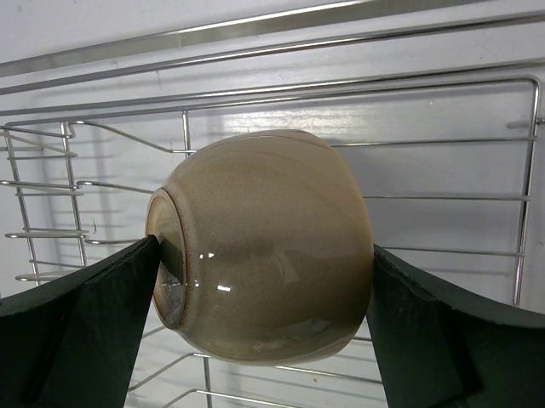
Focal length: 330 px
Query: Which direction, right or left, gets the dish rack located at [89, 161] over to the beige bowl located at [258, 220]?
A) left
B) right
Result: B) right
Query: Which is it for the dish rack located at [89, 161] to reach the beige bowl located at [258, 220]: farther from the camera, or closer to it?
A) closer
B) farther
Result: A) closer
